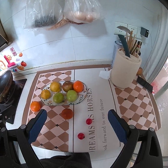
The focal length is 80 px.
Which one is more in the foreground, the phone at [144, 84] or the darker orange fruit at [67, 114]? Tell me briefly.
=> The darker orange fruit sits closer.
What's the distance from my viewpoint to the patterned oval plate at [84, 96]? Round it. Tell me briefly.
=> The depth is 16 inches.
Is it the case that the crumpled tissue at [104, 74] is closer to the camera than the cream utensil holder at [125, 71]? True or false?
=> False
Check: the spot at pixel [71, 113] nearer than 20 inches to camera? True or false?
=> True
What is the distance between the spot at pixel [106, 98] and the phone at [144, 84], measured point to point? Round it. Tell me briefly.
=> Straight line: 13 inches.
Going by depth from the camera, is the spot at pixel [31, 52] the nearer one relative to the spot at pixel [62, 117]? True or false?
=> False
